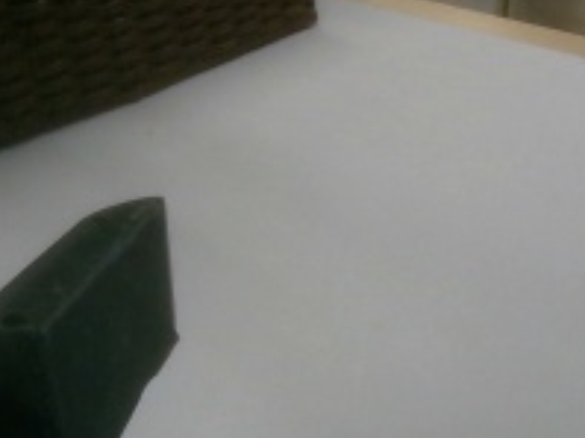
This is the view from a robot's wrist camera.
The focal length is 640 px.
<question>How much farther from the camera is the spot at pixel (113, 154) than the spot at pixel (86, 301) (centimeters)? Digits only.</question>
<answer>30.8</answer>
<question>depth of the spot at pixel (318, 327) relative to the spot at pixel (371, 410), how much more
I need it in centimeters. Digits only.</question>
<answer>3.4</answer>
<question>In this picture, how far from the camera is the spot at pixel (119, 60) (centimeters)? Digits only.</question>
<answer>42.3</answer>
